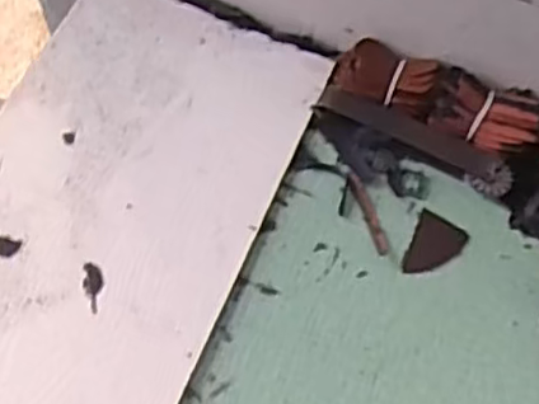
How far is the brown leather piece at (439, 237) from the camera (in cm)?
59.8
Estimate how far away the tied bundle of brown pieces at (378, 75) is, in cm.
64.1
